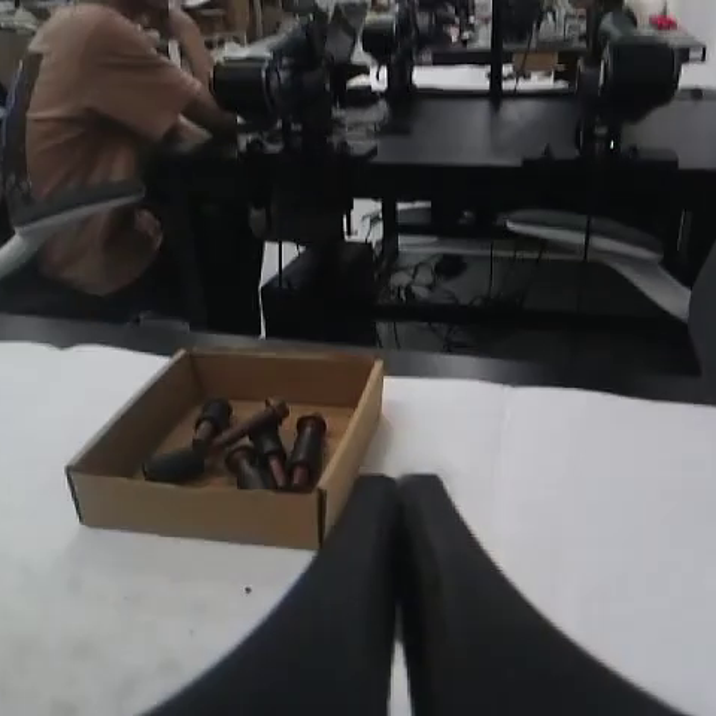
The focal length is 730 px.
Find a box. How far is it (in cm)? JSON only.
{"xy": [337, 387], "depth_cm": 54.0}
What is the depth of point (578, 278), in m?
2.579
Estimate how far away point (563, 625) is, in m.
0.357
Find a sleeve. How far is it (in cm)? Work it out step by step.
Pixel: (134, 85)
Edge pixels: (105, 115), (154, 51)
Apparent size = √((154 − 105)² + (115 − 51)²) = 81 px
True size ≈ 15.8 cm
Depth = focal length × true size ÷ apparent size = 730 × 15.8 ÷ 81 = 142.4 cm
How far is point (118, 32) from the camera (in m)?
1.417
